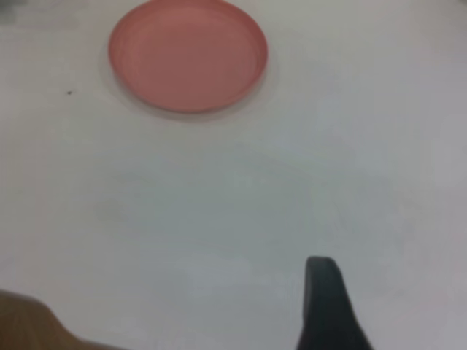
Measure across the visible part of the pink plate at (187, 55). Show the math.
Actual size ≈ 20.3 cm
Edge pixels: (109, 56), (267, 56)
Apparent size = 267 - 109 = 158 px
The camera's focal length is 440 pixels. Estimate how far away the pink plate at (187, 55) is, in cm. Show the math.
Distance from the camera = focal length · actual size / apparent size = 440 · 20.3 / 158 = 56.5 cm
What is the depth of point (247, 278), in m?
0.44
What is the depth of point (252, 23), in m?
0.61
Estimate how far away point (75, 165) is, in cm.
49.9
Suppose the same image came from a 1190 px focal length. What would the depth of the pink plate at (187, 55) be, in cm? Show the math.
Distance from the camera = focal length · actual size / apparent size = 1190 · 20.3 / 158 = 152.9 cm
